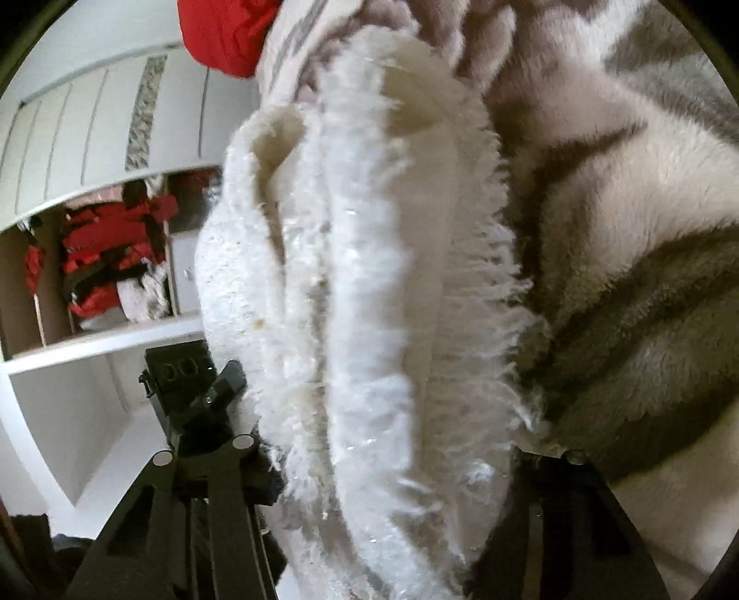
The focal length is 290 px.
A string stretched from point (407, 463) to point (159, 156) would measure 1949 mm.
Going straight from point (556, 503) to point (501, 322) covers 58 mm.
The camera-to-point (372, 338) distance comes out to 62 mm.
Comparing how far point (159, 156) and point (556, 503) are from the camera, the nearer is point (556, 503).
